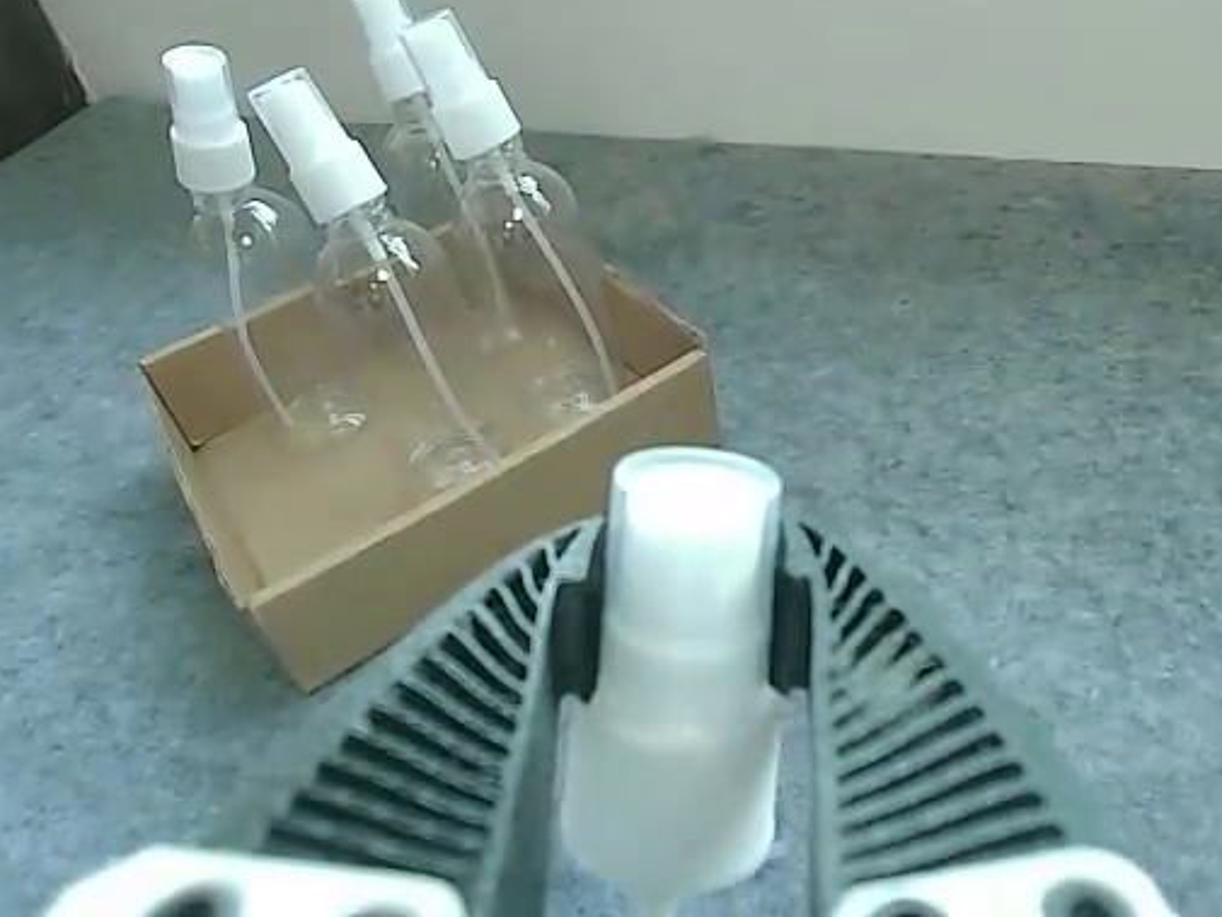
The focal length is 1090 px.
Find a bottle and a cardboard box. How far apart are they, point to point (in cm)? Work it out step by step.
Bottle: at (250, 238), depth ~ 36.0 cm
Cardboard box: at (332, 577), depth ~ 29.7 cm
Gap in the image plane ~ 11.0 cm
Depth gap = 36.0 - 29.7 = 6.3 cm
Distance = sqrt(gap in the image plane**2 + depth gap**2) = sqrt(11.0**2 + 6.3**2) = 12.7 cm
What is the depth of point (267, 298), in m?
0.379
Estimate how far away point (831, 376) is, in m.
0.393
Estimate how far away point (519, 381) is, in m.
0.413
